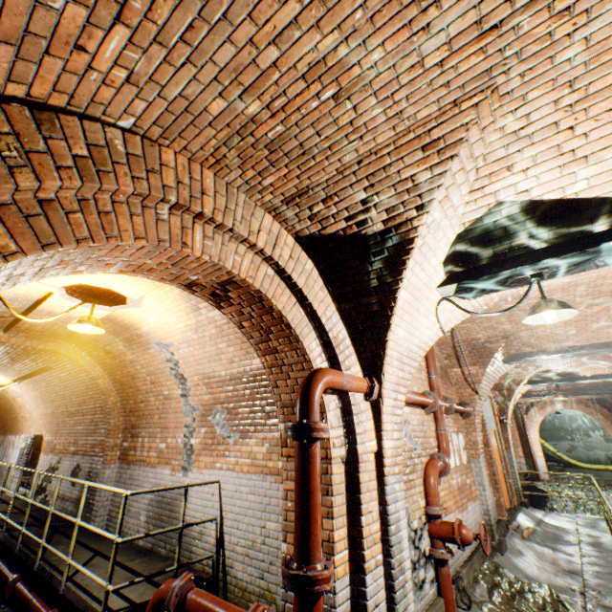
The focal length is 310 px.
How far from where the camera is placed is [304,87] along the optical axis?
6.48ft

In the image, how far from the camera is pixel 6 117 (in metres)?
1.47

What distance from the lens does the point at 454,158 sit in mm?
2352

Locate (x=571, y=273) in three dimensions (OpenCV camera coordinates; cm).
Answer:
(284, -35, 328)

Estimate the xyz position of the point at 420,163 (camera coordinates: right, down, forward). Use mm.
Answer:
(910, -1130, 2436)

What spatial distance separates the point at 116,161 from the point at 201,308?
9.41 feet

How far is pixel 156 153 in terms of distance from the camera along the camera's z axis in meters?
2.10

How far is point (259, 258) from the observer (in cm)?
291

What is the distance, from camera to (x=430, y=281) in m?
3.50

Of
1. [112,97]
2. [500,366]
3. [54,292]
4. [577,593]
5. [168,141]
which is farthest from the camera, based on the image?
[500,366]

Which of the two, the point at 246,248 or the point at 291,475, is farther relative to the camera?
the point at 291,475

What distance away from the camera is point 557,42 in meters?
1.75

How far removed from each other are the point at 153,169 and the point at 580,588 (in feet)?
30.2

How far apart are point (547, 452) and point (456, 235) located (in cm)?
3075

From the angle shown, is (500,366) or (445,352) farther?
(500,366)

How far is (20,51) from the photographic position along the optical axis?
135 cm

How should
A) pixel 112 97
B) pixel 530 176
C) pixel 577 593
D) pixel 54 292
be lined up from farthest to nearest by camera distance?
pixel 577 593 → pixel 54 292 → pixel 530 176 → pixel 112 97

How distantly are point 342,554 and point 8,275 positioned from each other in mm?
3447

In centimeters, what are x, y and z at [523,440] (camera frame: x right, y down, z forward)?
(1284, 793, 1806)

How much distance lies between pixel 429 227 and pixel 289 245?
1355 millimetres

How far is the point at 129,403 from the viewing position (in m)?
7.15

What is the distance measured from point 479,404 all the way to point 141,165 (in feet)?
27.3
